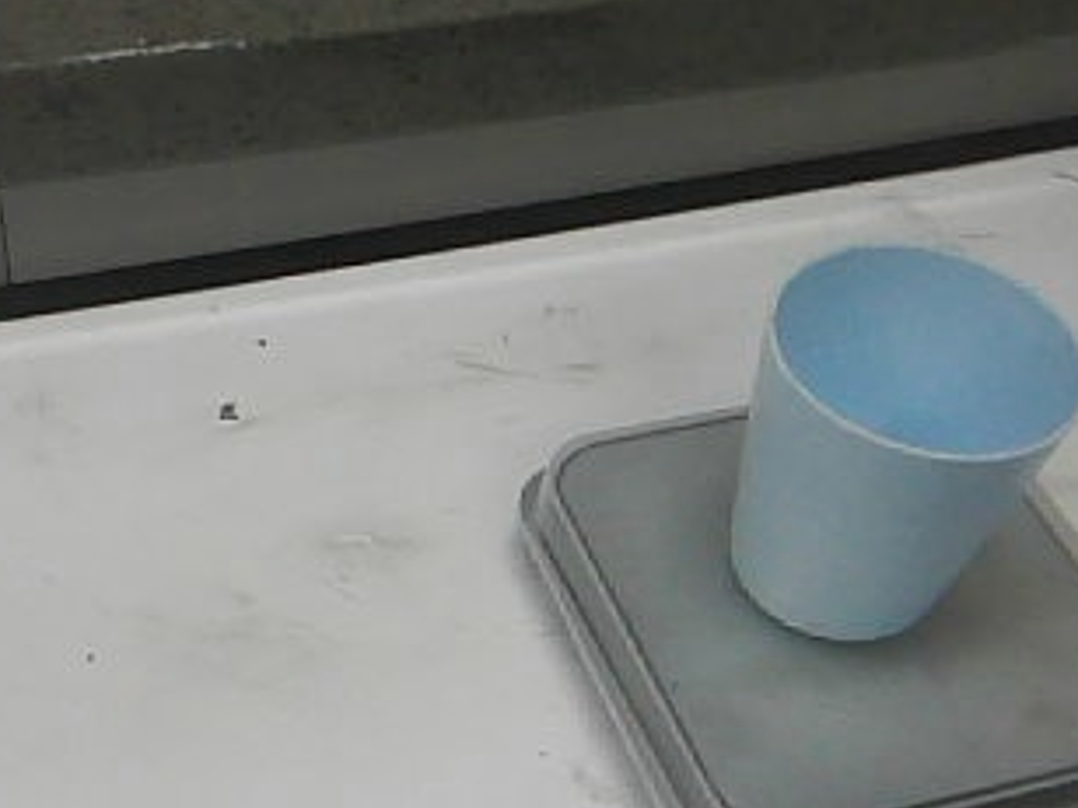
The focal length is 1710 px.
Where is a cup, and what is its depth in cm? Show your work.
Pixel: (922, 379)
Endpoints: (764, 606), (986, 266)
Span in pixels = √((986 − 764)² + (606 − 266)²) = 406 px
Physical span ≈ 9.9 cm
Distance = focal length × physical span / span in pixels = 1710 × 9.9 / 406 = 41.7 cm
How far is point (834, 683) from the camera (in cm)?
45.0
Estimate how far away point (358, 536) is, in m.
0.522
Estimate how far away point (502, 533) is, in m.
0.527
